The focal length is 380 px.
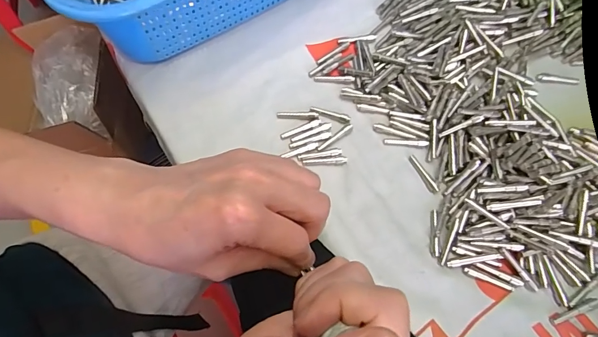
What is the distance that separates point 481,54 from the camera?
27.7cm

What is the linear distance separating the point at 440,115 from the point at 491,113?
3.3 cm

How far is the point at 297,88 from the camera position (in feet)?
0.920

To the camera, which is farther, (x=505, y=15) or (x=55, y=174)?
(x=505, y=15)

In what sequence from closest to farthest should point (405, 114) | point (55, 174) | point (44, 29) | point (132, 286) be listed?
1. point (55, 174)
2. point (405, 114)
3. point (132, 286)
4. point (44, 29)

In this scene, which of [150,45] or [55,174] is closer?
[55,174]

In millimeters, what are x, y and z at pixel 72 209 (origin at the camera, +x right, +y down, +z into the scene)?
(-114, 21, 190)

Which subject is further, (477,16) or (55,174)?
(477,16)

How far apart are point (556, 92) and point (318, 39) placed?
0.577ft

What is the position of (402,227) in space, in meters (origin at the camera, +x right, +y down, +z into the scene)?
(0.065, 0.037, 0.238)

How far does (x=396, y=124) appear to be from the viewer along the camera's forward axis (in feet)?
0.863

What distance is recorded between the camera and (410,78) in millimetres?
266

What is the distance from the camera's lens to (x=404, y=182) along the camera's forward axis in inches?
9.79

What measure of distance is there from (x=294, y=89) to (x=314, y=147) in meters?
0.050

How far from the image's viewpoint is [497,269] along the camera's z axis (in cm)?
22.3

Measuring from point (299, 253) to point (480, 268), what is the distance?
113 millimetres

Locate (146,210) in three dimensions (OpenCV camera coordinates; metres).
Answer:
(-0.074, 0.020, 0.184)

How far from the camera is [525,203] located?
0.735 ft

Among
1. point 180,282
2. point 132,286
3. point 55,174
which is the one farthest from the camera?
point 180,282

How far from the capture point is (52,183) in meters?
0.198

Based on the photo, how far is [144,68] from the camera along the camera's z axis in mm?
292

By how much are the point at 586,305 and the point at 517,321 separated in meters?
0.040

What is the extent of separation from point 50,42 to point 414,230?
88.9 cm
